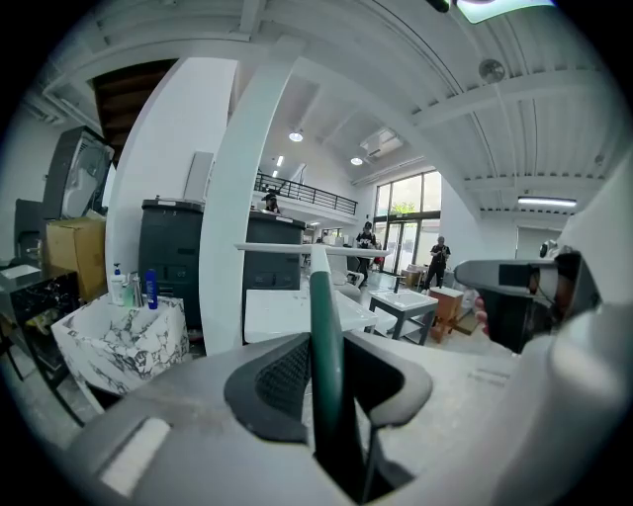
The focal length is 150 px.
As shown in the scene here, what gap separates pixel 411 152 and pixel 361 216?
3716mm

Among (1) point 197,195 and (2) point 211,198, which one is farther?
(1) point 197,195

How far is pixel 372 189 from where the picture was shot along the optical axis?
668.7cm

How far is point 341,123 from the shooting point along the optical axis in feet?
13.892

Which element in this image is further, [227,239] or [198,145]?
[198,145]

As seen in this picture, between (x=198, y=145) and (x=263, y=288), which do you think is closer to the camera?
(x=263, y=288)

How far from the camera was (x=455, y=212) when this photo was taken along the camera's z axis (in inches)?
139.52

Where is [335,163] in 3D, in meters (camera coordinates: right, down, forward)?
(0.768, -4.418, 6.379)

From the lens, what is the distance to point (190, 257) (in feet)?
2.690

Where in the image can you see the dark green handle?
(323, 366)

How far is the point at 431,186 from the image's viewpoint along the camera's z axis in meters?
4.505

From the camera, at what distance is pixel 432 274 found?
341.3cm

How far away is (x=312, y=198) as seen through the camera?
649.4 cm

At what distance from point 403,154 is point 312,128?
3.700 m

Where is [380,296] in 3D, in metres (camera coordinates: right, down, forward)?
(0.552, 0.370, 1.280)

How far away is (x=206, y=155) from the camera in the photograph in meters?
1.467

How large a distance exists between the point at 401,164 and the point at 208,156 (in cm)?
607.7

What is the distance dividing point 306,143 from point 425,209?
5590mm
